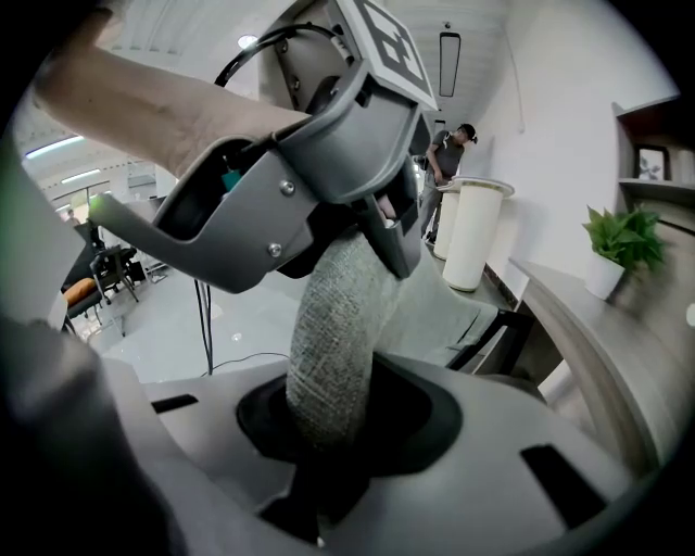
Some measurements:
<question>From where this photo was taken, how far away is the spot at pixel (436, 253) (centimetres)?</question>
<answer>approximately 170.3 centimetres</answer>
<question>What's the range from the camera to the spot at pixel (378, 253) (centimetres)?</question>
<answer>approximately 10.7 centimetres</answer>
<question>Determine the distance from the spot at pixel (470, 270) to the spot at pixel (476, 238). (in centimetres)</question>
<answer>approximately 22.0 centimetres</answer>
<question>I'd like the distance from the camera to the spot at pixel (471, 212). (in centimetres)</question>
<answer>approximately 86.3 centimetres</answer>
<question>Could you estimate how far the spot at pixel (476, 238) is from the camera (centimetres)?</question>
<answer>approximately 88.4 centimetres</answer>
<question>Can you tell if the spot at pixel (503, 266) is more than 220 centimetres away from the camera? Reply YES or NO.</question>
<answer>NO</answer>
